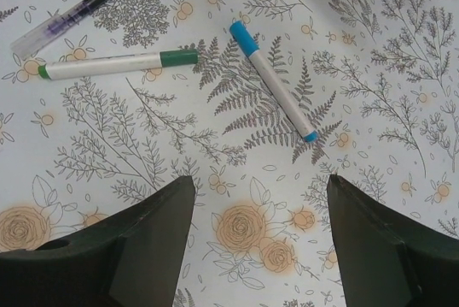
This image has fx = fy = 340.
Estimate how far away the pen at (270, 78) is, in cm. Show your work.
True size ≈ 12.3 cm
Endpoints: (233, 24), (314, 140)
Size in pixels = √((314 - 233)² + (140 - 24)²) = 141 px
Depth = focal length × true size / size in pixels = 340 × 12.3 / 141 = 29.7 cm
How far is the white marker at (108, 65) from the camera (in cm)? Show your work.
True size ≈ 12.2 cm
Endpoints: (38, 73), (197, 56)
Size in pixels = √((197 - 38)² + (73 - 56)²) = 160 px
Depth = focal length × true size / size in pixels = 340 × 12.2 / 160 = 25.9 cm
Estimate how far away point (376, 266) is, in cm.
8.7
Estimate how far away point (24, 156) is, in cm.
25.9
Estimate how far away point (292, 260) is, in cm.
29.7
